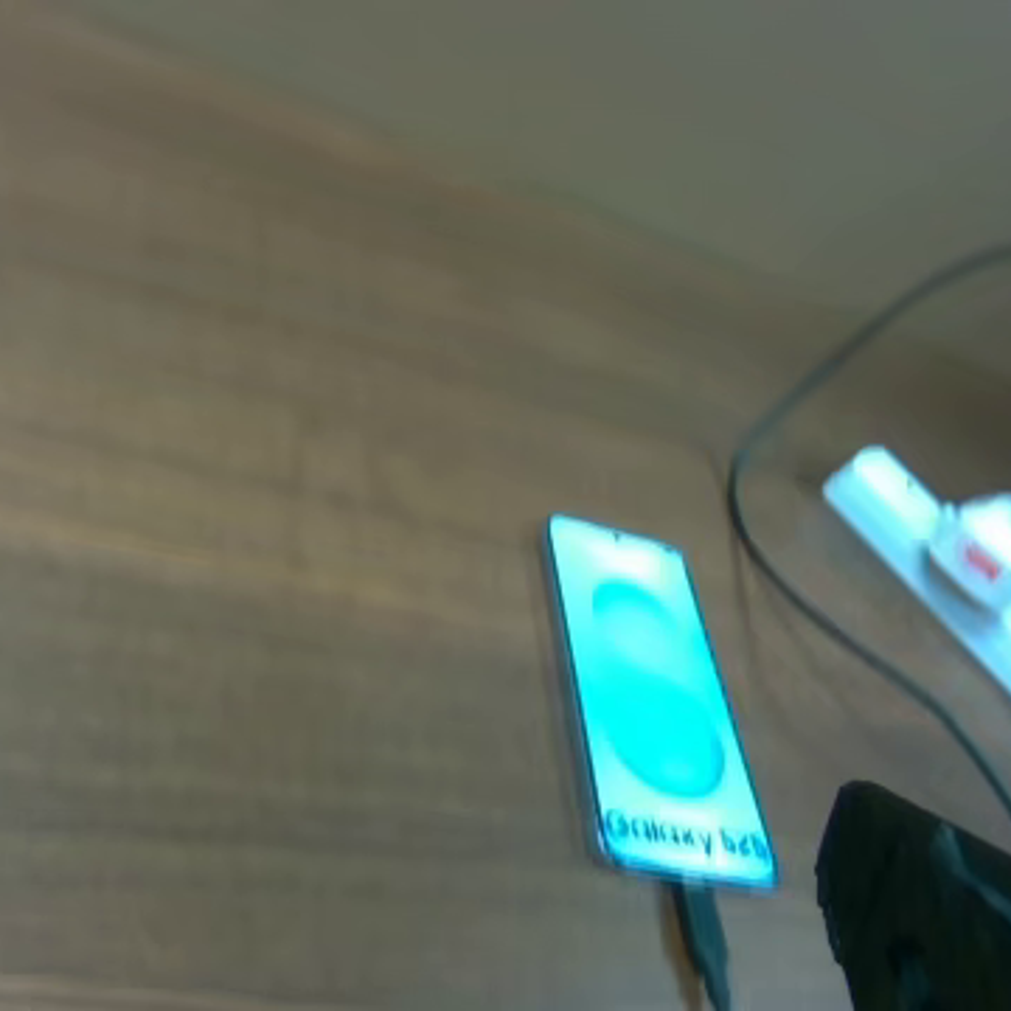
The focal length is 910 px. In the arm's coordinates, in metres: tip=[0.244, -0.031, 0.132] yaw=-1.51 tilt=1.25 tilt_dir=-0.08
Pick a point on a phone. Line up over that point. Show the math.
Phone: at (675, 798)
Spot straight below the gripper: below the image
Gap right in the image ≈ 0.167 m
Gap up in the image ≈ 0.101 m
Image right, in the arm's axes = (cos(yaw), sin(yaw)) = (cos(-1.51), sin(-1.51)) = (0.061, -0.998)
Image up, in the arm's axes = (-sin(yaw), cos(yaw)) = (0.998, 0.061)
Move = gap right × image right + gap up × image up = 0.167 × (0.061, -0.998) + 0.101 × (0.998, 0.061) = (0.111, -0.161) m
Target = tip + move = (0.244, -0.031) + (0.111, -0.161) = (0.355, -0.192) m
Distance to move = √(0.111² + (-0.161)²) = 0.196 m
Lined up already (within 0.02 m)? 0.196 ≥ 0.02, so no
